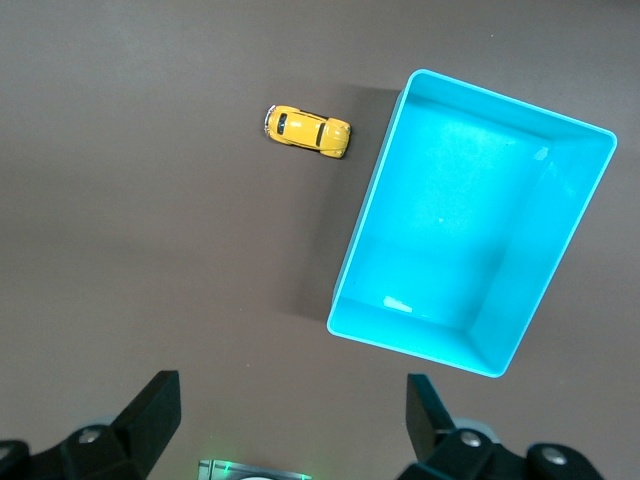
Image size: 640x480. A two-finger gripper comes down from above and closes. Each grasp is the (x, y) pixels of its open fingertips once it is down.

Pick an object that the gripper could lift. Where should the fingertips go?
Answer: [[301, 154], [313, 106]]

